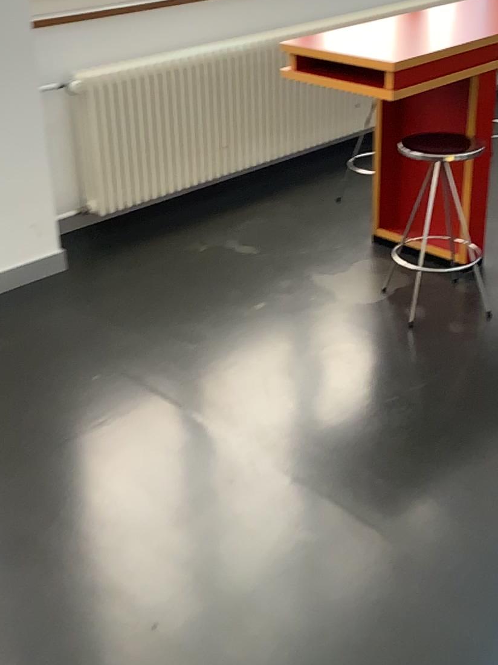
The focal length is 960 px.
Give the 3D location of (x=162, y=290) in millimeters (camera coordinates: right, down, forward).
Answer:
(-324, -156, 3595)

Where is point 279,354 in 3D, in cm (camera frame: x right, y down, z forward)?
(10, 7, 315)

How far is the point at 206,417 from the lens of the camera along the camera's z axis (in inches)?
112

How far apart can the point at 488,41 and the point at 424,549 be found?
6.13 feet

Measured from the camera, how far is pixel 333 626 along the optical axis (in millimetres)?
2094

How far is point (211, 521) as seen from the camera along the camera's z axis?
2.41m

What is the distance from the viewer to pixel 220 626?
2.11 metres

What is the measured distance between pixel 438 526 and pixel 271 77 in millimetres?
2636

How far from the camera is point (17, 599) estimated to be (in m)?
2.20

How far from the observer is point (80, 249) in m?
3.92

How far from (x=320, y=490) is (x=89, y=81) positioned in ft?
6.85

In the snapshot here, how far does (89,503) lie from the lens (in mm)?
2484

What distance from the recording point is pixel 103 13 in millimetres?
3907

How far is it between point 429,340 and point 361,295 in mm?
407

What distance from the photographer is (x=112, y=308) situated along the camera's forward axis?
137 inches

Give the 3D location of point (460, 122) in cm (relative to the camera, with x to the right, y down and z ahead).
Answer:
(77, -76, 342)
